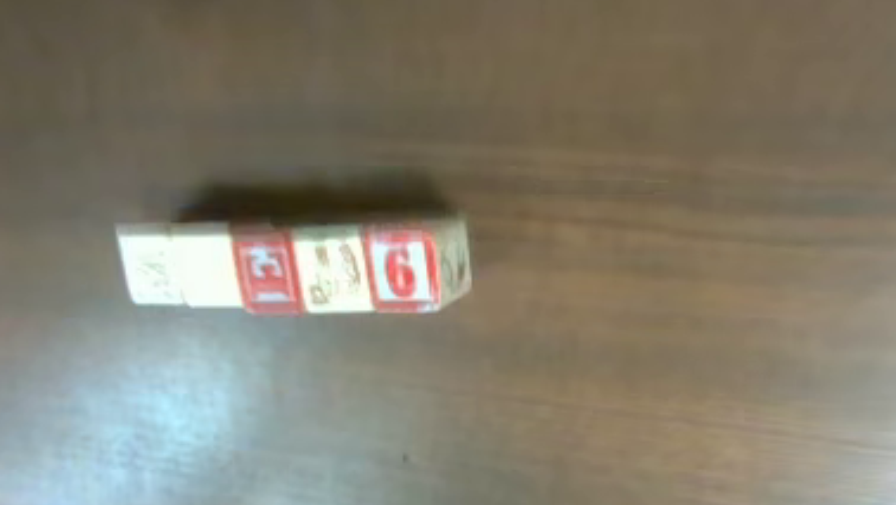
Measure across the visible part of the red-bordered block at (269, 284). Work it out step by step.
True size ≈ 3.3 cm
Edges: (261, 232), (274, 314)
Size in pixels = √((274 - 261)² + (314 - 232)²) = 83 px
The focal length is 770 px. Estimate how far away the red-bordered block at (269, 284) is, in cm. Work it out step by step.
Depth = focal length · true size / size in pixels = 770 · 3.3 / 83 = 30.6 cm
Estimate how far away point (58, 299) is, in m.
0.40
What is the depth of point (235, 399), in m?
0.37
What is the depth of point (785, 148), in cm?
25.8
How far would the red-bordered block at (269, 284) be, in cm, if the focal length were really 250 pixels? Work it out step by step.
Depth = focal length · true size / size in pixels = 250 · 3.3 / 83 = 9.9 cm
